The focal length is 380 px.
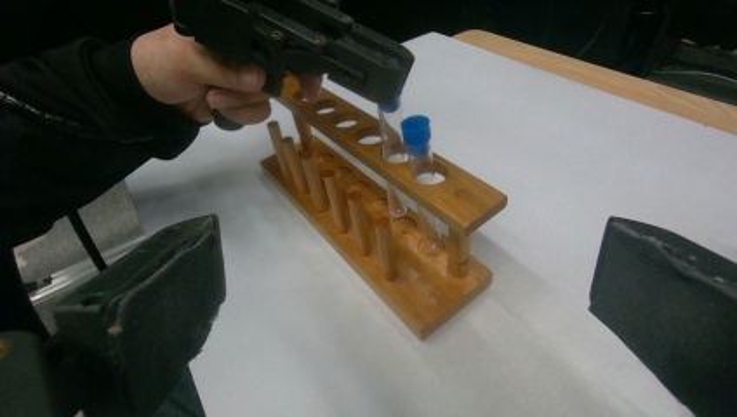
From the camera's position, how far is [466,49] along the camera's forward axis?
0.563 m

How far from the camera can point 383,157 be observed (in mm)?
249

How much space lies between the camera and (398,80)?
0.661 feet

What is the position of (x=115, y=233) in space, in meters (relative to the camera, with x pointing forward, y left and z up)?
(1.303, 0.876, -0.089)

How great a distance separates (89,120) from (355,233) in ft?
0.703

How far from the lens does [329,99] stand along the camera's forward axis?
0.315 meters

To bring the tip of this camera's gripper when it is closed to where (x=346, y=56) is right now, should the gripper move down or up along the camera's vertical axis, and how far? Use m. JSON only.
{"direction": "up", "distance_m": 0.087}

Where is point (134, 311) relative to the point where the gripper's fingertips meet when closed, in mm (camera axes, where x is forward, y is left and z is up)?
(-55, 44, -9)

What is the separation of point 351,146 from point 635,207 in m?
0.237

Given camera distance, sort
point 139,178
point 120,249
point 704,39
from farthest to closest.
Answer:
point 704,39
point 120,249
point 139,178

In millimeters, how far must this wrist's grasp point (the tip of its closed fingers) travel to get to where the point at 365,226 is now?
149

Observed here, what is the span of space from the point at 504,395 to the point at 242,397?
157mm

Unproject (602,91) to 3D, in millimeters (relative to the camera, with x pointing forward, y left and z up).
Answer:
(475, -297, 148)

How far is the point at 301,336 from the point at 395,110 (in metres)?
0.160

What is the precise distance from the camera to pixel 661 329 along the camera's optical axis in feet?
0.224

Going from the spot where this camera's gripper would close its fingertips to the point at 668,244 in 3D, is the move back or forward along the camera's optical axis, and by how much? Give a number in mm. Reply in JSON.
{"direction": "back", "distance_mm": 44}

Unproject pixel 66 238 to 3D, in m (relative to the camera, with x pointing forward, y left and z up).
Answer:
(1.314, 1.055, -0.109)

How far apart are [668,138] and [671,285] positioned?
0.393 metres

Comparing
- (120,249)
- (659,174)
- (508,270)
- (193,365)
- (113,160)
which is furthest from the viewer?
(120,249)

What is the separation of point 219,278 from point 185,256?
1.3cm

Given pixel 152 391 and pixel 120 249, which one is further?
pixel 120 249

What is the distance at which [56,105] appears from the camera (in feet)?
0.892

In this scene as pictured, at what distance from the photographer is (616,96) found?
430 millimetres

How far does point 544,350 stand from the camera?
23.1 centimetres

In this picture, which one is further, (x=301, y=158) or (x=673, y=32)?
(x=673, y=32)

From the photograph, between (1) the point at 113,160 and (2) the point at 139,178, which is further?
(2) the point at 139,178

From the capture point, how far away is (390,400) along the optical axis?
0.220 meters
